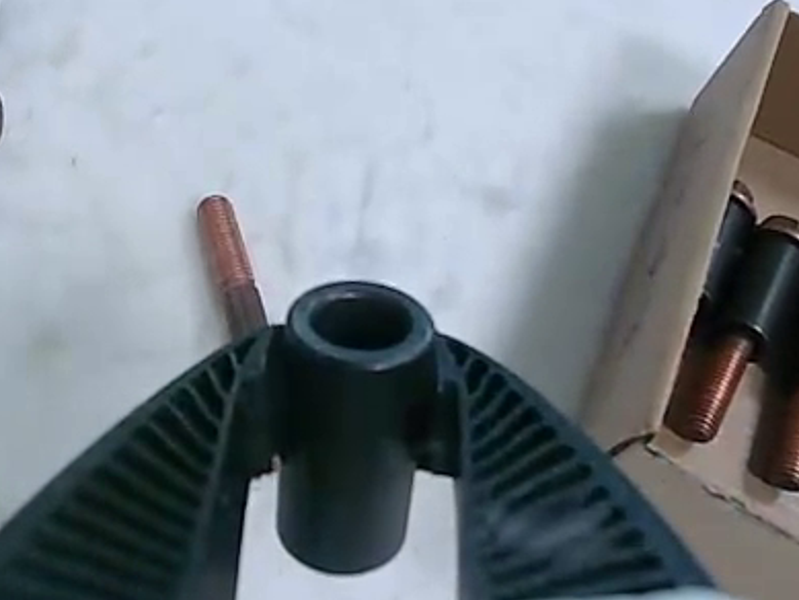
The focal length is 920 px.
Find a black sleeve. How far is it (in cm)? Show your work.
Pixel: (352, 440)
Edges: (358, 283), (372, 570)
Size in pixels = √((372 − 358)² + (570 − 283)²) = 287 px
Real size ≈ 4.1 cm
Depth = focal length × real size ÷ size in pixels = 920 × 4.1 ÷ 287 = 13.1 cm
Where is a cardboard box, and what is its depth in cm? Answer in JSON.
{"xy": [676, 237], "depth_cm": 23.4}
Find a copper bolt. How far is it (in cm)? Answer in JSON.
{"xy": [229, 259], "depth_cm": 23.8}
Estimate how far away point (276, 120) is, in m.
0.274
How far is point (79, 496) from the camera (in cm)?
9.6
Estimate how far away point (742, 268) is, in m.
0.259
